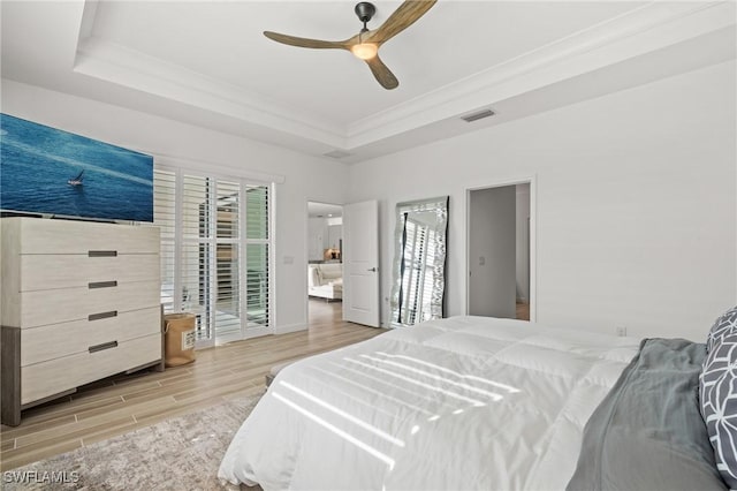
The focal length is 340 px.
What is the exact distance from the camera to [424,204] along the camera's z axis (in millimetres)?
4922

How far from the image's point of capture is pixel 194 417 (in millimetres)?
2436

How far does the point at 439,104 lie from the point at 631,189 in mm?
2112

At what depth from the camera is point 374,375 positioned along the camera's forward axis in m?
1.43

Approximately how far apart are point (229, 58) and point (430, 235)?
3156 millimetres

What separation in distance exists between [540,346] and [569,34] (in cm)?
263

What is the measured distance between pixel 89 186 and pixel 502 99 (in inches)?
156

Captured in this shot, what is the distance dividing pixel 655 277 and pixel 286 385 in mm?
3384

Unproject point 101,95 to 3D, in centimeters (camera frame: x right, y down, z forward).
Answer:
(-261, -147, 335)

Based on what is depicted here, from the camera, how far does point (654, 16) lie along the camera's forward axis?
2.56m

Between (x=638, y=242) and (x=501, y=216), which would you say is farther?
(x=501, y=216)

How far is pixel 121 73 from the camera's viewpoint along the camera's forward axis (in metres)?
3.12

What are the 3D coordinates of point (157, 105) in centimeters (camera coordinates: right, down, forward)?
(-221, -147, 359)

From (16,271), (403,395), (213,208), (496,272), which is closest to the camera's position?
(403,395)

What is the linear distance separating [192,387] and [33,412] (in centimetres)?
105

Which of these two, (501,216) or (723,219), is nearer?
(723,219)

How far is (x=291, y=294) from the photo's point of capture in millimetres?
5121

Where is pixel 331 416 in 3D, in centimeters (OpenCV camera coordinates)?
(-13, 62, 123)

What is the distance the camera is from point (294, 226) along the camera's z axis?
5.18 m

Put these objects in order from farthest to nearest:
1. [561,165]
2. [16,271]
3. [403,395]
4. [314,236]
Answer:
[314,236]
[561,165]
[16,271]
[403,395]

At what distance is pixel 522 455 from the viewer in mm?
899

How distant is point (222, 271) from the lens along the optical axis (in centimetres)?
441
